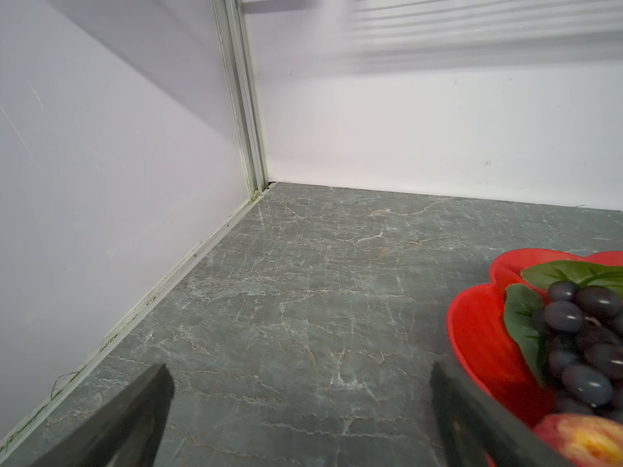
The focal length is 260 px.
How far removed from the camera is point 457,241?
0.335 metres

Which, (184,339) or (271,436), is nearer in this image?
(271,436)

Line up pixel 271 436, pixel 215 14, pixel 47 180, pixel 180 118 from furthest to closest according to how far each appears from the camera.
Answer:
1. pixel 215 14
2. pixel 180 118
3. pixel 47 180
4. pixel 271 436

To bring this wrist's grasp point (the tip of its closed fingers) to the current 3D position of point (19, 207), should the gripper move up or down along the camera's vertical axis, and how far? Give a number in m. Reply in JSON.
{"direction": "up", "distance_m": 0.071}

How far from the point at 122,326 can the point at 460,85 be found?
1.755 feet

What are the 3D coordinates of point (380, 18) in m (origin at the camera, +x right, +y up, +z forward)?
(0.094, 0.279, 0.368)

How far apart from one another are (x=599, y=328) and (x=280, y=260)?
263 mm

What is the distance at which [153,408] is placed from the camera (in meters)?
0.082

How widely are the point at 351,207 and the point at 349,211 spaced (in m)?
0.011

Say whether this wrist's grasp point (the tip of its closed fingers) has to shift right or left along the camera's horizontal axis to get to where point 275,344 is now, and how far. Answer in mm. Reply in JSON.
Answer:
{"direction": "left", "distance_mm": 26}

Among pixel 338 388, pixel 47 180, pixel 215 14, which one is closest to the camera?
pixel 338 388

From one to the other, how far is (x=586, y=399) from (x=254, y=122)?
49.8cm

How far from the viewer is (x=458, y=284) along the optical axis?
279mm

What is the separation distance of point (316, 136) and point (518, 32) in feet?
0.946

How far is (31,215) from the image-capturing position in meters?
0.220

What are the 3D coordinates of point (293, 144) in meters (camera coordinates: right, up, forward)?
(-0.036, 0.158, 0.494)

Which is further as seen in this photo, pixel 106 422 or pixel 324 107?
pixel 324 107

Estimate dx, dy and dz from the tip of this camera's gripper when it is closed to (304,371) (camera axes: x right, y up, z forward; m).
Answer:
(0.001, -0.055, 0.119)

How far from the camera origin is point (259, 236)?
1.212ft

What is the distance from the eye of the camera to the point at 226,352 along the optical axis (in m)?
0.229

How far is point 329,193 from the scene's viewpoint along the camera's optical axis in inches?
18.11

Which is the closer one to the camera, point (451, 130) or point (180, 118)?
point (180, 118)

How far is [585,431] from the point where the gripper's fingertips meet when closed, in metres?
0.114

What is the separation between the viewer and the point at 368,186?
0.480 m

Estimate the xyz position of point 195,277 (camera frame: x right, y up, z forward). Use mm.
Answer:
(-141, -49, 308)

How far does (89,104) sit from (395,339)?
1.200ft

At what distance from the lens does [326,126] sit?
1.507 feet
